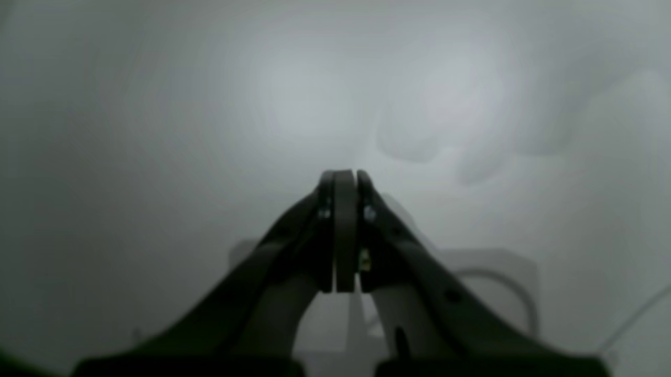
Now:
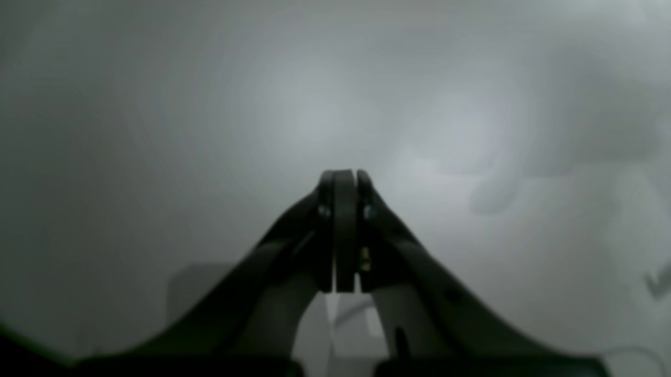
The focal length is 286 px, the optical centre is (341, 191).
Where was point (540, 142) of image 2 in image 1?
[508, 102]
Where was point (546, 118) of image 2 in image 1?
[512, 70]
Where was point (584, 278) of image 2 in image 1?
[580, 258]
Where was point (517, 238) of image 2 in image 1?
[493, 223]
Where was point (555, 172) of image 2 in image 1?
[530, 136]
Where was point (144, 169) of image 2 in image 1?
[95, 210]
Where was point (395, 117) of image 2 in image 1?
[331, 105]
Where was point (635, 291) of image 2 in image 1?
[647, 264]
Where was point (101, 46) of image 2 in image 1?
[27, 90]
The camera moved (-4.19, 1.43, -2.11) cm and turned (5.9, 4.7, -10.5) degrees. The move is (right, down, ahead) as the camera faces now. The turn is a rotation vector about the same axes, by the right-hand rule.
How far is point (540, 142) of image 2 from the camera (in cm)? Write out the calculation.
Match in image 1: (508, 102)
Lens distortion: small
Without the rotation = (508, 102) rotated by (-5.9, -4.7, 10.5) degrees = (485, 164)
Shift in x = 485 - 540 = -55 px
Pixels from centre = 485 - 341 = 144 px
Depth = (focal length * move right - pixels from centre * move ahead) / shift = (286 * (-4.19) - 144 * (-2.11)) / (-55) = (-1198.34 - (-303.84)) / (-55) = -894.5 / (-55) = 16.3 cm
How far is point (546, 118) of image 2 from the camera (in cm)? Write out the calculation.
Match in image 1: (512, 70)
Lens distortion: small
Without the rotation = (512, 70) rotated by (-5.9, -4.7, 10.5) degrees = (492, 136)
Shift in x = 492 - 546 = -54 px
Pixels from centre = 492 - 341 = 151 px
Depth = (focal length * move right - pixels from centre * move ahead) / shift = (286 * (-4.19) - 151 * (-2.11)) / (-54) = (-1198.34 - (-318.61)) / (-54) = -879.73 / (-54) = 16.3 cm
